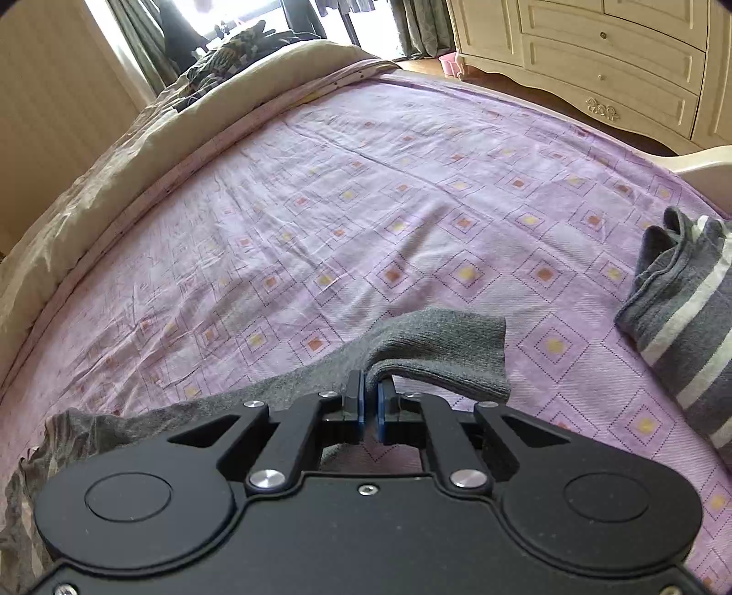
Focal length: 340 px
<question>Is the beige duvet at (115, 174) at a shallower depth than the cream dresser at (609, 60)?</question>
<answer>Yep.</answer>
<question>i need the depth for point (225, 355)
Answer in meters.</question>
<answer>0.31 m.</answer>
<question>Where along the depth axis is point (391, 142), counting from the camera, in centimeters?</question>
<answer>41 cm.</answer>
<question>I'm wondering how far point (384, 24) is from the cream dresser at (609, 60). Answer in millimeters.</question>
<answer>1558 mm.</answer>
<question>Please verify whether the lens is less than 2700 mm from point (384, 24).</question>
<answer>Yep.</answer>
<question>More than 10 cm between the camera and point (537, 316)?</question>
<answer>Yep.</answer>
